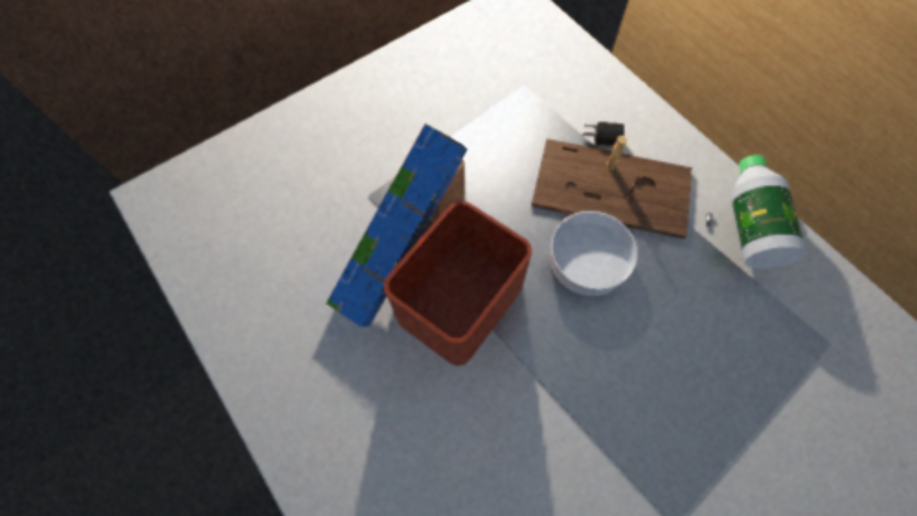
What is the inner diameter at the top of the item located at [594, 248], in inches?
Roughly 4 inches.

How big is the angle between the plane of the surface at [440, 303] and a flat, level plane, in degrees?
Roughly 0 degrees.

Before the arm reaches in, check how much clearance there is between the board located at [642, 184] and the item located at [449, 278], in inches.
Roughly 4 inches.

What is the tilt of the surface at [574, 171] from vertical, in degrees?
Roughly 90 degrees.

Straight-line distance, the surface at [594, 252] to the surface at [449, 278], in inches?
Roughly 7 inches.

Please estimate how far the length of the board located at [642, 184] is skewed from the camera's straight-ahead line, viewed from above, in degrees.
Roughly 73 degrees.

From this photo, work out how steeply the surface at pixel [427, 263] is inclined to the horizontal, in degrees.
Roughly 89 degrees.

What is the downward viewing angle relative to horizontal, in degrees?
Roughly 66 degrees.

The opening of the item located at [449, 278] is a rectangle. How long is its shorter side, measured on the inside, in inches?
Roughly 4 inches.

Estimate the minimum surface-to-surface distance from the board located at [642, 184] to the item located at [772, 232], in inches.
Roughly 2 inches.

